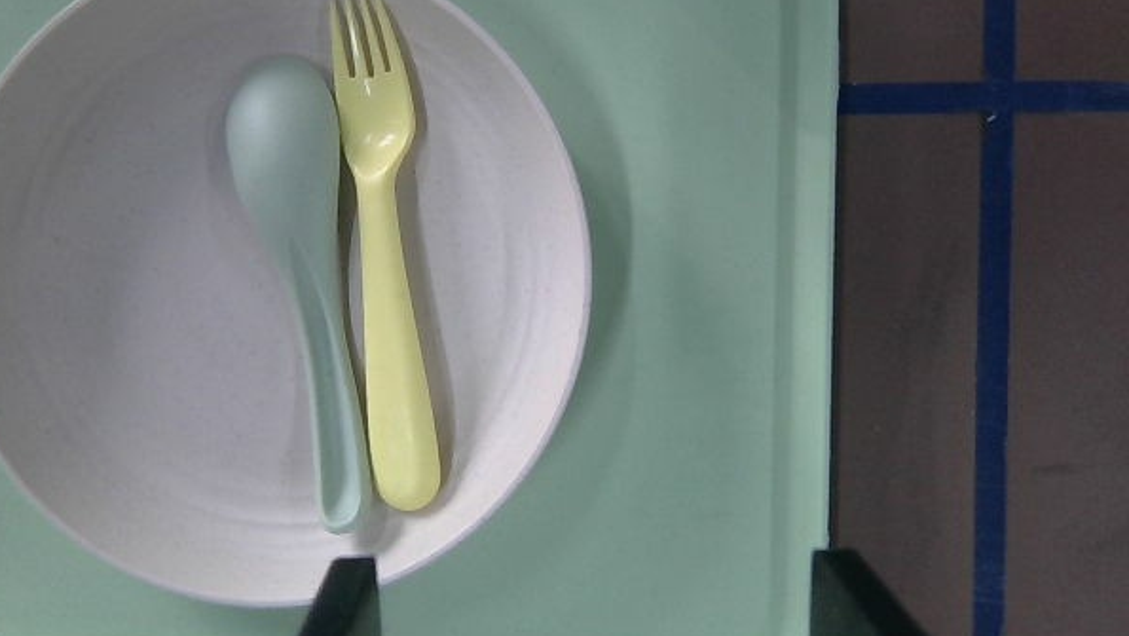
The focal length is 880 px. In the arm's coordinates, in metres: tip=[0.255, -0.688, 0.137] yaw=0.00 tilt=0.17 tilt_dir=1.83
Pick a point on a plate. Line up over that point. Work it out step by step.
Plate: pixel (128, 361)
Spot straight below the gripper: (584, 470)
Gap right in the image ≈ -0.148 m
Gap up in the image ≈ 0.038 m
Image right, in the arm's axes = (cos(yaw), sin(yaw)) = (cos(0.00), sin(0.00)) = (1.000, 0.000)
Image up, in the arm's axes = (-sin(yaw), cos(yaw)) = (0.000, 1.000)
Move = gap right × image right + gap up × image up = -0.148 × (1.000, 0.000) + 0.038 × (0.000, 1.000) = (-0.148, 0.038) m
New position = tip + move = (0.255, -0.688) + (-0.148, 0.038) = (0.107, -0.650) m
Length of the move = √((-0.148)² + 0.038²) = 0.153 m
Lined up before moving (within 0.02 m)? 0.153 ≥ 0.02, so no
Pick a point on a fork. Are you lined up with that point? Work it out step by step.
Fork: pixel (372, 86)
Spot straight below the gripper: (584, 470)
Gap right in the image ≈ -0.064 m
Gap up in the image ≈ 0.124 m
Image right, in the arm's axes = (cos(yaw), sin(yaw)) = (cos(0.00), sin(0.00)) = (1.000, 0.000)
Image up, in the arm's axes = (-sin(yaw), cos(yaw)) = (0.000, 1.000)
Move = gap right × image right + gap up × image up = -0.064 × (1.000, 0.000) + 0.124 × (0.000, 1.000) = (-0.064, 0.124) m
New position = tip + move = (0.255, -0.688) + (-0.064, 0.124) = (0.191, -0.564) m
Length of the move = √((-0.064)² + 0.124²) = 0.140 m
Lined up (within 0.02 m)? 0.140 ≥ 0.02, so no
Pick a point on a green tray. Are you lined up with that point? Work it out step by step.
Green tray: pixel (663, 2)
Spot straight below the gripper: (584, 470)
Gap right in the image ≈ 0.028 m
Gap up in the image ≈ 0.150 m
Image right, in the arm's axes = (cos(yaw), sin(yaw)) = (cos(0.00), sin(0.00)) = (1.000, 0.000)
Image up, in the arm's axes = (-sin(yaw), cos(yaw)) = (0.000, 1.000)
Move = gap right × image right + gap up × image up = 0.028 × (1.000, 0.000) + 0.150 × (0.000, 1.000) = (0.028, 0.150) m
New position = tip + move = (0.255, -0.688) + (0.028, 0.150) = (0.283, -0.538) m
Length of the move = √(0.028² + 0.150²) = 0.153 m
Lined up (within 0.02 m)? 0.153 ≥ 0.02, so no
